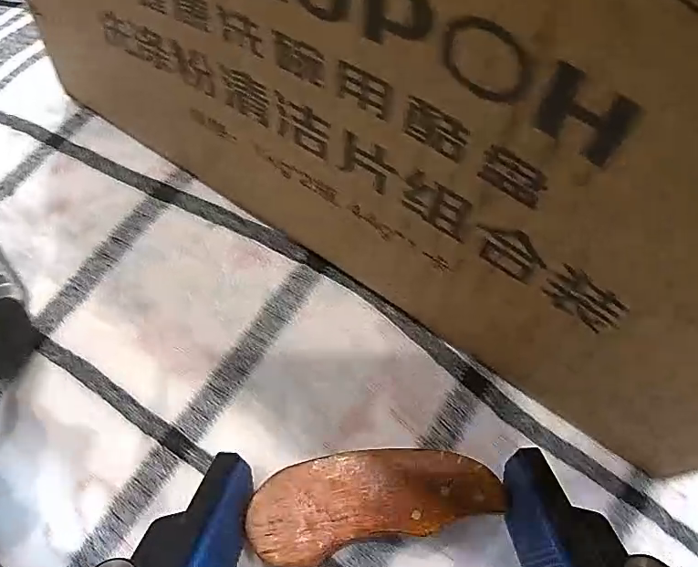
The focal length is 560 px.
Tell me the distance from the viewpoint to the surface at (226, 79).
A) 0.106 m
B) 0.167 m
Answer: A
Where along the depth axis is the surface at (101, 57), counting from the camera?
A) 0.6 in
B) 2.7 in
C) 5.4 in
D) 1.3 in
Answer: C
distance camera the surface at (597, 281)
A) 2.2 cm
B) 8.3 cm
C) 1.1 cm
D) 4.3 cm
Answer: B
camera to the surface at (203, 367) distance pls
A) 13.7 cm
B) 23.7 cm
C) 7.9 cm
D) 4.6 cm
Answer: A
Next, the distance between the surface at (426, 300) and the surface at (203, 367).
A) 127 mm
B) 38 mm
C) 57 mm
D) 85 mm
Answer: C
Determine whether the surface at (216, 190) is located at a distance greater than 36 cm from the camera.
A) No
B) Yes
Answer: A
